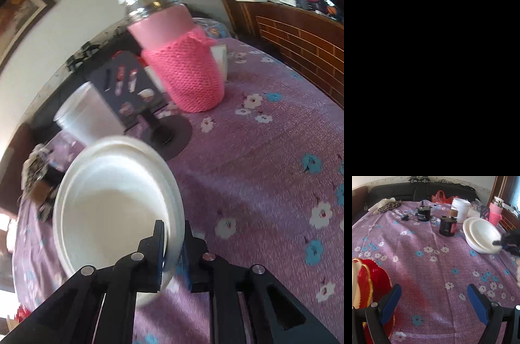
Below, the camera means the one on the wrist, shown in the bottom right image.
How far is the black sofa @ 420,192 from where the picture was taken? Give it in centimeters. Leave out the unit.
108.9
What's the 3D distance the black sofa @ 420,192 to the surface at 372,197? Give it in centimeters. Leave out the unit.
79.6
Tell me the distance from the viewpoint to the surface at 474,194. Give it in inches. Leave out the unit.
46.0
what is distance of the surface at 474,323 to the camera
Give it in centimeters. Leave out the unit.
15.4
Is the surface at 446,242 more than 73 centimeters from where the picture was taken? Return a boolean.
false
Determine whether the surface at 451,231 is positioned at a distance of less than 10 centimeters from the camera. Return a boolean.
false
